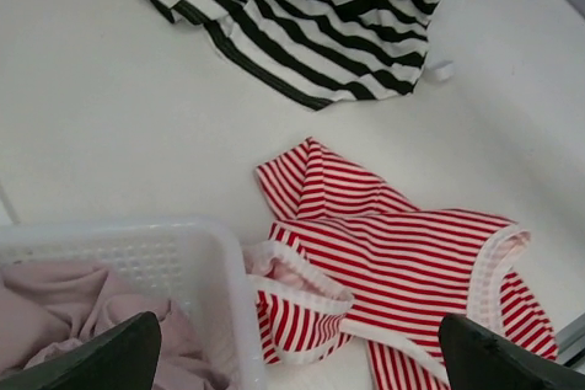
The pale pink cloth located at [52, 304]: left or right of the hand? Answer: Left.
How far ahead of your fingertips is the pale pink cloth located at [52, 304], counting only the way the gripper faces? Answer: Approx. 11.4 centimeters.
